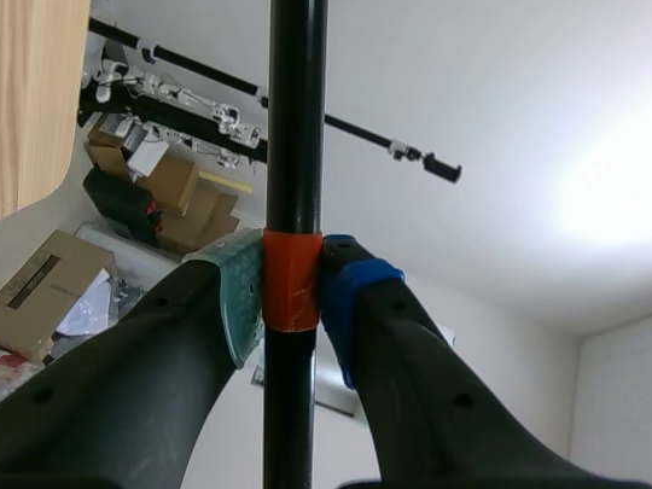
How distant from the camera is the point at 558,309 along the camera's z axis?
2.306 metres

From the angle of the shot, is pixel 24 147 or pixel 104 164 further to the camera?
pixel 104 164

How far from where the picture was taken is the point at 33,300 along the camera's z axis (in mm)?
1717

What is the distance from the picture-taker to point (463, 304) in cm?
251.9

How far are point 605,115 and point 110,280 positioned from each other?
187.7 centimetres

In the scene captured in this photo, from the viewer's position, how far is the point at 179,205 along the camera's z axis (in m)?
2.126

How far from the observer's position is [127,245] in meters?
2.112

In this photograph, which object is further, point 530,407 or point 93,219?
point 530,407

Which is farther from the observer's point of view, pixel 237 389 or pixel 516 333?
pixel 516 333

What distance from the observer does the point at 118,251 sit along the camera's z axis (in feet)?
6.809

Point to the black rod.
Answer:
[296,93]

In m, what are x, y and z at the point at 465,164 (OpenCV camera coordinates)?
(0.493, -0.282, 1.653)

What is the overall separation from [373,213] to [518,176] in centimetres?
70.2

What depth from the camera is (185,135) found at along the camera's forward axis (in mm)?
1865

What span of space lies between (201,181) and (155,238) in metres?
0.352

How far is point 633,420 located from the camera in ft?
6.446

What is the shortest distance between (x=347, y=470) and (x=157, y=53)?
1981mm

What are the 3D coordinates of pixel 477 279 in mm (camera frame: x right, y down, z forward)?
(755, 175, 2341)
